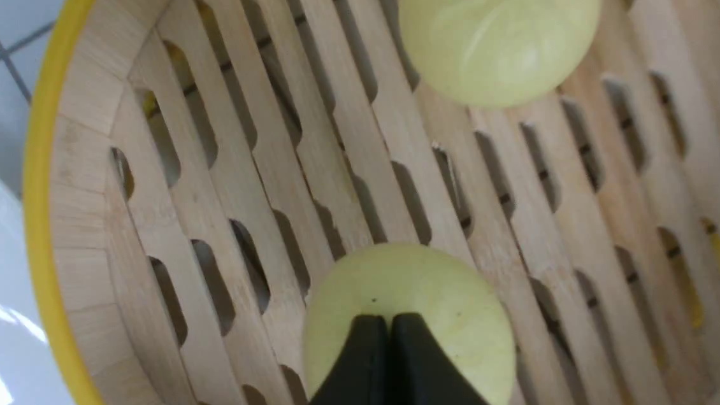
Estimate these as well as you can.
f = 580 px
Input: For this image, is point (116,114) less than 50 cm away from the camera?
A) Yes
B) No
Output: A) Yes
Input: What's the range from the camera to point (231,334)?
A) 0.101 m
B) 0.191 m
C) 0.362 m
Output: B) 0.191 m
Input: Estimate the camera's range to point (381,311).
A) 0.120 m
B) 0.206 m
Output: A) 0.120 m
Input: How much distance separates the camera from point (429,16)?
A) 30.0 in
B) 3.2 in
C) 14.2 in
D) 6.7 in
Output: D) 6.7 in
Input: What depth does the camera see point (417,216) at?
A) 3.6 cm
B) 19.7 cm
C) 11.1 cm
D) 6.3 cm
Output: B) 19.7 cm
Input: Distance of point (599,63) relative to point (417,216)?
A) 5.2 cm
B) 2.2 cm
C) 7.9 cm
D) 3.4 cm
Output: C) 7.9 cm
